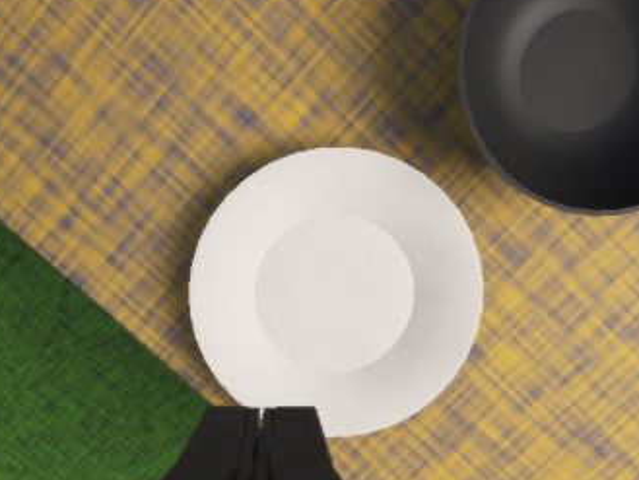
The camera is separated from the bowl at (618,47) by thirty-eight centimetres.
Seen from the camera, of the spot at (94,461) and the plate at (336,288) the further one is the spot at (94,461).
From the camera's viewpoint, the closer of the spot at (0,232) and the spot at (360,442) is the spot at (360,442).
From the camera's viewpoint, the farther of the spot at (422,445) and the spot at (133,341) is the spot at (133,341).
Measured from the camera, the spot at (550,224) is thirty-nine centimetres away.
